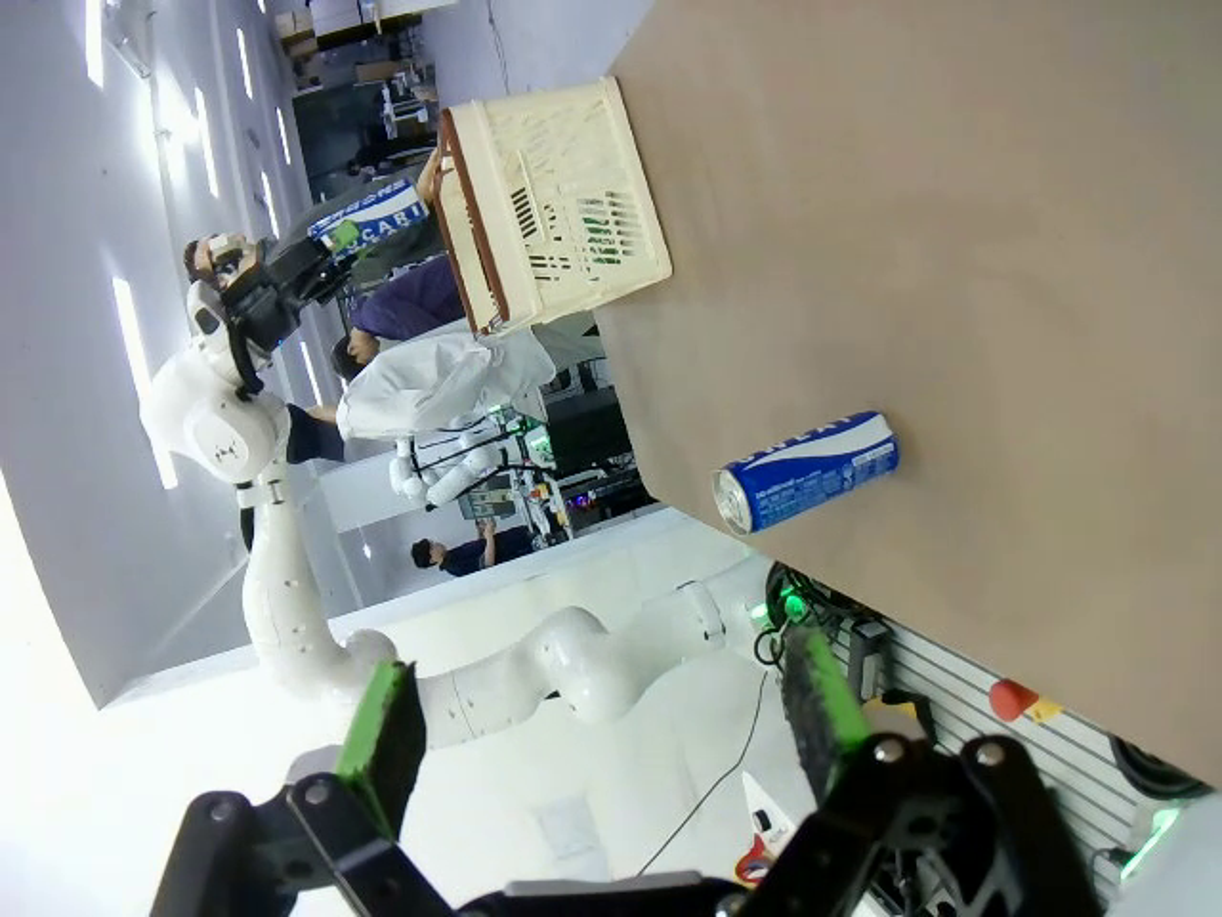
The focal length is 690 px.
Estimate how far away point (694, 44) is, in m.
0.537
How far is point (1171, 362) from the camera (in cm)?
23.6
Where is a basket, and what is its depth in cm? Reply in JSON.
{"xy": [545, 205], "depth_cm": 71.1}
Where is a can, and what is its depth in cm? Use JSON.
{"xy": [825, 463], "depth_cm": 46.4}
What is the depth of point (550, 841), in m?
1.263
